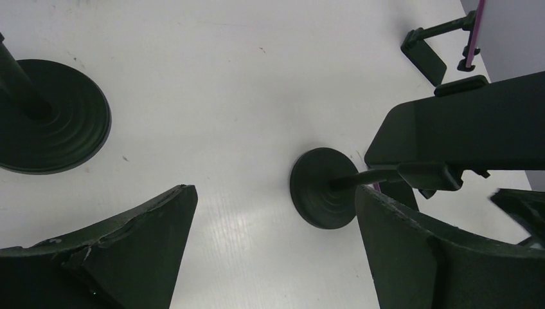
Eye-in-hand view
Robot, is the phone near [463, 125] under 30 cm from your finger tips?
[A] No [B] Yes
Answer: [B] Yes
